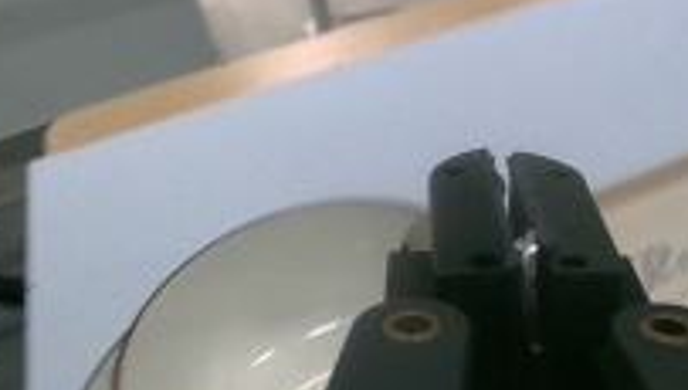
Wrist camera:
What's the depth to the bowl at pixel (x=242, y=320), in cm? 25.8 centimetres
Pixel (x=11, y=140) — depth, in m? 1.881 metres
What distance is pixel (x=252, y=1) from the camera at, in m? 2.559 metres
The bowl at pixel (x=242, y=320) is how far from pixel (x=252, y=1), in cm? 241.4 centimetres
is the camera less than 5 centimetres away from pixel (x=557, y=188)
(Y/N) N
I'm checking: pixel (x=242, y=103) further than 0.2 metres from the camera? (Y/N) Y
